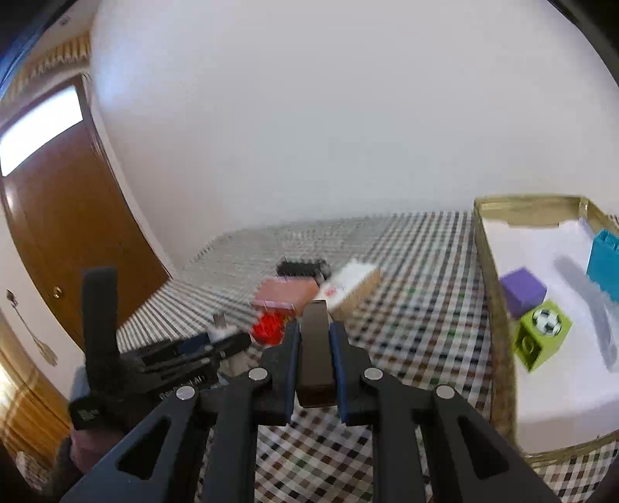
**camera to the gold box at [499, 341] distance pls
Reply in plain English.**
124 millimeters.

**Camera-to-dark brown flat block at [316, 356] range? Reply in plain English.**
The camera is 93 millimeters from the dark brown flat block at [316, 356].

**what depth is the point at [207, 128] at
Reply in plain English.**
Around 511 millimeters.

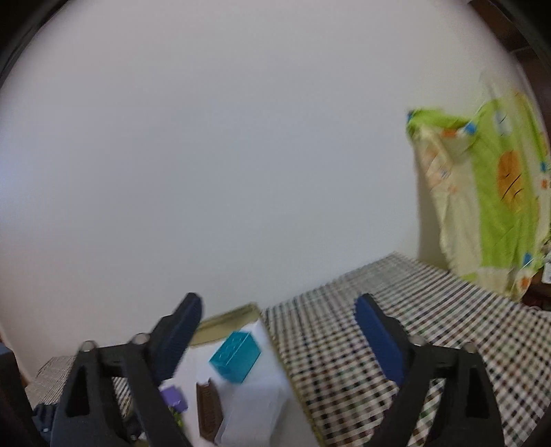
**camera to the teal brick at [236, 356] distance pls
Reply in plain English.**
204 millimeters.

**Camera-to-point at [393, 297] range? Reply in plain English.**
The camera is 278 millimeters from the point at [393, 297].

**what depth is the point at [319, 202] at
Reply in plain English.**
Around 378 millimeters.

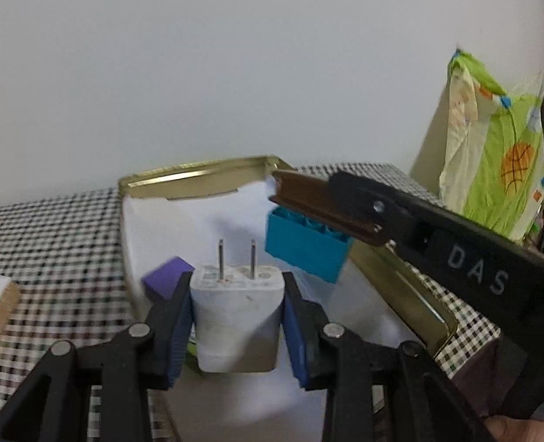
**camera to the white plug adapter at [236, 318] distance pls
Reply in plain English.**
103 millimeters.

**Camera-to-point at [366, 128] range? Reply in plain English.**
The camera is 432 millimeters from the point at [366, 128].

**what depth is the point at [146, 26] at
Reply in plain English.**
Around 220 millimeters.

